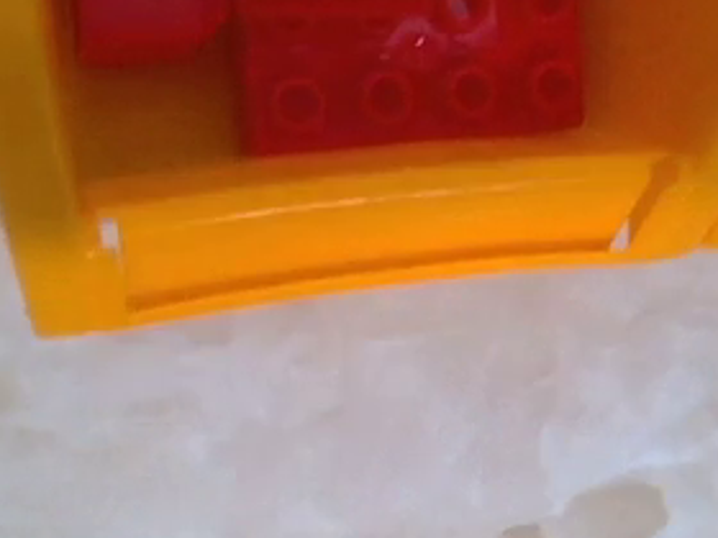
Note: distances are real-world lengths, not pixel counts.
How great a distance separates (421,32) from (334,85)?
19 mm

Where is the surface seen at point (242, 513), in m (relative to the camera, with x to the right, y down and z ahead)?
(-0.024, 0.049, 0.204)

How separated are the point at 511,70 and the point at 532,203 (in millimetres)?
31

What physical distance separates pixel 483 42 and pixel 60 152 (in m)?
0.09

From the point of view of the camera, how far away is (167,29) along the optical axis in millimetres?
163

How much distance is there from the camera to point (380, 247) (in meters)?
0.17

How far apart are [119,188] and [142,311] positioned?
0.073 feet

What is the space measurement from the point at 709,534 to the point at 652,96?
10.9cm

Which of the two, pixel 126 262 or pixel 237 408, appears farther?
pixel 237 408

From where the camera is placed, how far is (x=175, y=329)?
198mm

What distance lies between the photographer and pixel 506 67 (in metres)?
0.19

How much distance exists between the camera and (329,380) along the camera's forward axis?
0.21 m

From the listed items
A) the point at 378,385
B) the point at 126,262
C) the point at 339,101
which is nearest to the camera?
the point at 126,262

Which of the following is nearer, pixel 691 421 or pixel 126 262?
pixel 126 262

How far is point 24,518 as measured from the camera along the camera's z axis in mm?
193

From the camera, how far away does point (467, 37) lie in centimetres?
18.6

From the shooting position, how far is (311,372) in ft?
0.67

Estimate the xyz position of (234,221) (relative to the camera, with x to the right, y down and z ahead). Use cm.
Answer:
(-1.9, -0.7, 15.6)

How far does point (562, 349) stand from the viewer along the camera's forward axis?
22.0 centimetres

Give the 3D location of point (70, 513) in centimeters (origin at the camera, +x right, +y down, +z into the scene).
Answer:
(-5.6, 4.7, 19.5)

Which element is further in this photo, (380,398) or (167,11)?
(380,398)

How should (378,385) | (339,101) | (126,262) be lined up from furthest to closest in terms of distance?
(378,385) > (339,101) > (126,262)

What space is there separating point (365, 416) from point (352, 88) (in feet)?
0.22
